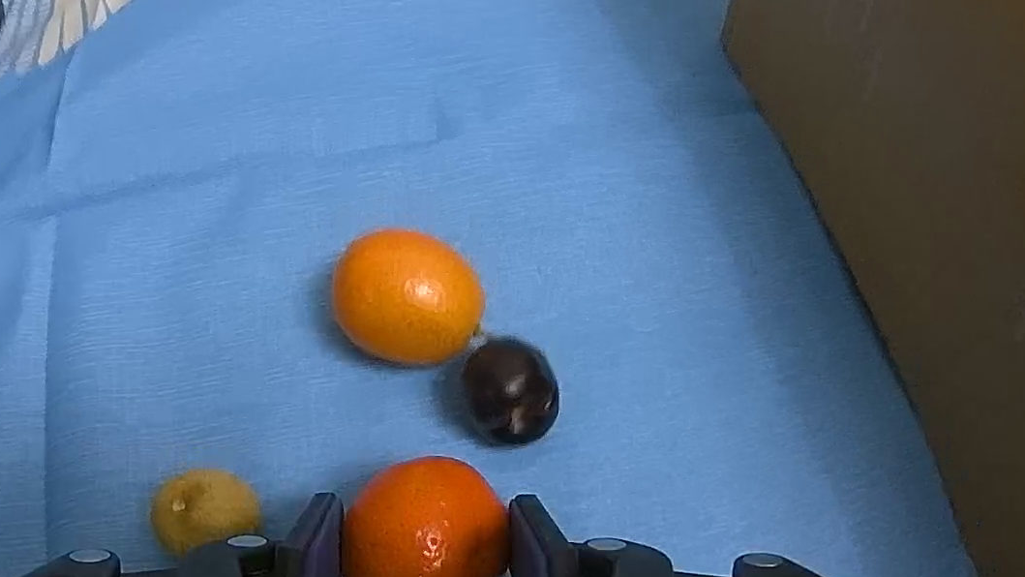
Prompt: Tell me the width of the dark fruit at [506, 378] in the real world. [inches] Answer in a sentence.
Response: The real width of the dark fruit at [506, 378] is roughly 0.9in.

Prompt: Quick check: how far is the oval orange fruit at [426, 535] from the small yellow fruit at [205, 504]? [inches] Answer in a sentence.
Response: The actual distance between the oval orange fruit at [426, 535] and the small yellow fruit at [205, 504] is close to 2.3in.

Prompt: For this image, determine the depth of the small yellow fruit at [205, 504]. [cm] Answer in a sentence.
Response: The depth of the small yellow fruit at [205, 504] is 16.0cm.

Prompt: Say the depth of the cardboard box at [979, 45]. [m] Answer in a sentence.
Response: The cardboard box at [979, 45] lies at roughly 0.138m from the camera.

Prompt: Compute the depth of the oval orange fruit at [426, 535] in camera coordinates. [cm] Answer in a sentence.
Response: Measured from the camera, the oval orange fruit at [426, 535] is 13.4cm away.

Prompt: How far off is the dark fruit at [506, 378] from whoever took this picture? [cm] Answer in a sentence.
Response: Measured from the camera, the dark fruit at [506, 378] is 17.9cm away.

